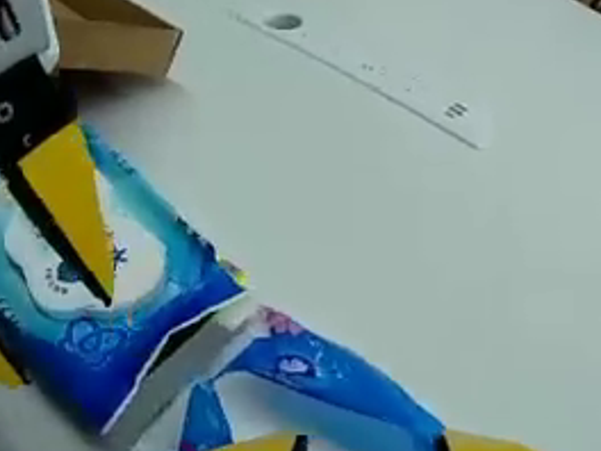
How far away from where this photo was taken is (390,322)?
0.863ft

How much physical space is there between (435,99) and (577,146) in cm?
14.6

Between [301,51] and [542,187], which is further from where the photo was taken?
[301,51]

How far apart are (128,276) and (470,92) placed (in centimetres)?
35.8

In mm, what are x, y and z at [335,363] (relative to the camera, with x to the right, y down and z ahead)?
(14, 57, 192)

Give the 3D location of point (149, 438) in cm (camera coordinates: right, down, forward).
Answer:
(-6.6, 8.8, 18.1)

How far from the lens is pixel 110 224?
244mm

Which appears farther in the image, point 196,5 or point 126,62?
point 196,5

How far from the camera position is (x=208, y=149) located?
0.343 m

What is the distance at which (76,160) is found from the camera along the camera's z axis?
0.117 meters

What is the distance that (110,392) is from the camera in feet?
0.606

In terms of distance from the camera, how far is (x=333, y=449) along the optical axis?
15.9cm

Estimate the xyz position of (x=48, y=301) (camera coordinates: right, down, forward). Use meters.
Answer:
(-0.125, 0.036, 0.211)

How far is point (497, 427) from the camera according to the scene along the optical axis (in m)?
0.223

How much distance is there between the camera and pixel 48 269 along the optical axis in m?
0.221

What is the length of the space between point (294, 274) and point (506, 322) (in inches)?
5.17

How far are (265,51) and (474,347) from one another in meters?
0.331

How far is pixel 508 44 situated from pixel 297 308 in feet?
1.486

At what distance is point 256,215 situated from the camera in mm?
306

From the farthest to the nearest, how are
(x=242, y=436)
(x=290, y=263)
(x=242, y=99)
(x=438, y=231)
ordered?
1. (x=242, y=99)
2. (x=438, y=231)
3. (x=290, y=263)
4. (x=242, y=436)

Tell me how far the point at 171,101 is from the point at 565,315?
338 mm

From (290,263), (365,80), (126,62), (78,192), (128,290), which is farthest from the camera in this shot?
(365,80)

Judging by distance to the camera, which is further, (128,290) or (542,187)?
(542,187)
